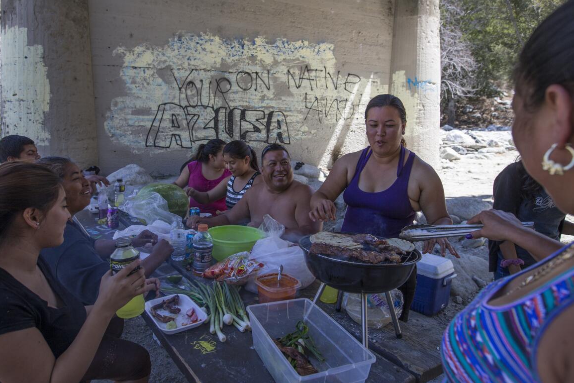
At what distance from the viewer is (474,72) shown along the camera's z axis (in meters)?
20.1

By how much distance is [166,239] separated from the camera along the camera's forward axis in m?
2.83

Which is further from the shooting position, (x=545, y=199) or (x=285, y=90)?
(x=285, y=90)

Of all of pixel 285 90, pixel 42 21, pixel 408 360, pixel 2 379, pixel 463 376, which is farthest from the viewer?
pixel 285 90

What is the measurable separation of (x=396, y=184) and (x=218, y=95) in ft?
17.1

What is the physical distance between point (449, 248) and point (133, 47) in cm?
612

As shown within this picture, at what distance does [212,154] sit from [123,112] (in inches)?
103

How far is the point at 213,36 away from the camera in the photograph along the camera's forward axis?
23.3 feet

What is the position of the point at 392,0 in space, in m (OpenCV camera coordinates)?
(2.37, -4.29, 8.81)

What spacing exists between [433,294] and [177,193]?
8.85 ft

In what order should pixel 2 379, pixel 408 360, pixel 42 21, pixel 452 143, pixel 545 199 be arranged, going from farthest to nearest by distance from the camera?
pixel 452 143, pixel 42 21, pixel 545 199, pixel 408 360, pixel 2 379

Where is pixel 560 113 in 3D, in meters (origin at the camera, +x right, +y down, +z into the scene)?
(0.51, -0.15, 0.75)

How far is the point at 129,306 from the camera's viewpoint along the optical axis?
7.33 ft

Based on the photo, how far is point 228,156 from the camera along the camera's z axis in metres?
4.31

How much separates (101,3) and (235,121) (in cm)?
299

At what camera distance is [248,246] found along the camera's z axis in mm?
2862

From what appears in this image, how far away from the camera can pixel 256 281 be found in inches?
91.8

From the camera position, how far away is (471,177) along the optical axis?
10.8 metres

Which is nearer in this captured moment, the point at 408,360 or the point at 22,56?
the point at 408,360

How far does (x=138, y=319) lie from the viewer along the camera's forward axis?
12.6ft

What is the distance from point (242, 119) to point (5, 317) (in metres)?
6.59

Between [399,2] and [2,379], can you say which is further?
[399,2]

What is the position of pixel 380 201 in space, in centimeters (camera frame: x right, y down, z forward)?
(67, 7, 290)
